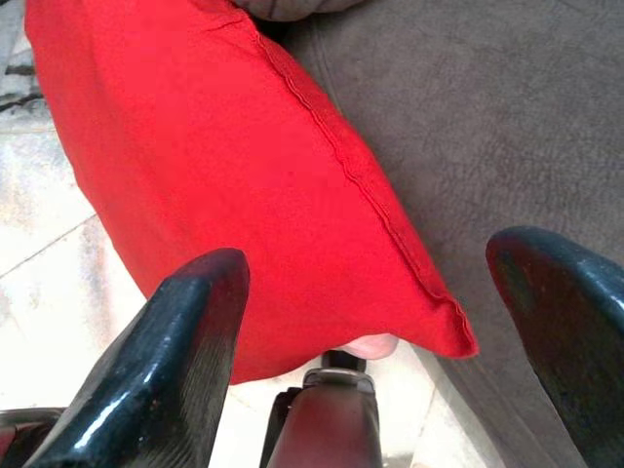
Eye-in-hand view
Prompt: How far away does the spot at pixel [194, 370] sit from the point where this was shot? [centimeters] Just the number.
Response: 6.4

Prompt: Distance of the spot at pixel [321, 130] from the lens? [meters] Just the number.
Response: 0.212

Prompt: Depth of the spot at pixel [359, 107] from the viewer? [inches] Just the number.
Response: 8.9

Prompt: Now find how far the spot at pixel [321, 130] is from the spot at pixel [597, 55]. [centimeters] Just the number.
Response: 14.6

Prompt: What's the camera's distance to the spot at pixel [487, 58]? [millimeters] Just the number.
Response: 208

